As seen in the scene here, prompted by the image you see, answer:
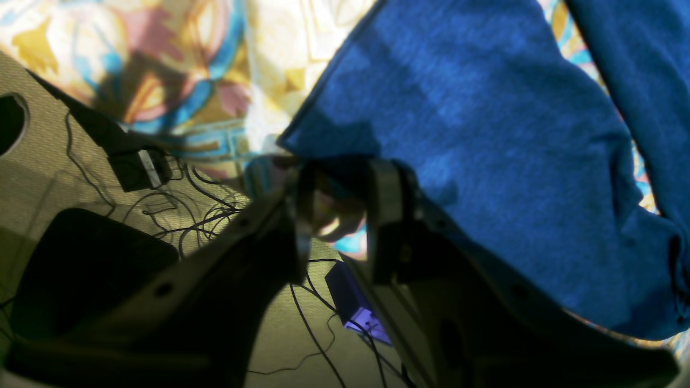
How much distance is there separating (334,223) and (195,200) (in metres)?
0.726

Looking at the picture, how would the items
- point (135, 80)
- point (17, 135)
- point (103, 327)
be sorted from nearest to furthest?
point (103, 327) < point (135, 80) < point (17, 135)

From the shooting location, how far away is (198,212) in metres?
0.748

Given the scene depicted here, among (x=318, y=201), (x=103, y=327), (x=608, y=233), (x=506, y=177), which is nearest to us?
(x=103, y=327)

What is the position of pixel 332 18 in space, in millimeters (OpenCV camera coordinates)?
(-6, -60, 98)

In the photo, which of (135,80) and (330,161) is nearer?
(135,80)

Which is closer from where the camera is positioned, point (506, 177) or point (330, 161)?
point (330, 161)

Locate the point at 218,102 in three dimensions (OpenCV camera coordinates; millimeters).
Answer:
(-43, -31, 96)

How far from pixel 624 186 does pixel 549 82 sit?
9.3cm

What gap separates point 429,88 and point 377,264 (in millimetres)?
75

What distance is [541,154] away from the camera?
0.151 meters

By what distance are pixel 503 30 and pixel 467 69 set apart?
0.063 ft

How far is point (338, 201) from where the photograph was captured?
0.116 metres

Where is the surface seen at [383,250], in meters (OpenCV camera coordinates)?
(0.010, 0.017, 0.091)

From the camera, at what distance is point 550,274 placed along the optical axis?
0.187 metres

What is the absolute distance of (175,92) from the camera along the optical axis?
0.091 meters

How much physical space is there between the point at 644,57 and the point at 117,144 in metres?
0.786

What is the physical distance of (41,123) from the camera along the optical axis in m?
0.601

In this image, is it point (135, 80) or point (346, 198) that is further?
point (346, 198)

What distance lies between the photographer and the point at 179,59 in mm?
88

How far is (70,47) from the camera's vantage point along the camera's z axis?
7.9 centimetres

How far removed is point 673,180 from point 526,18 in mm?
183

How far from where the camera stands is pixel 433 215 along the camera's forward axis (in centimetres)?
8.6
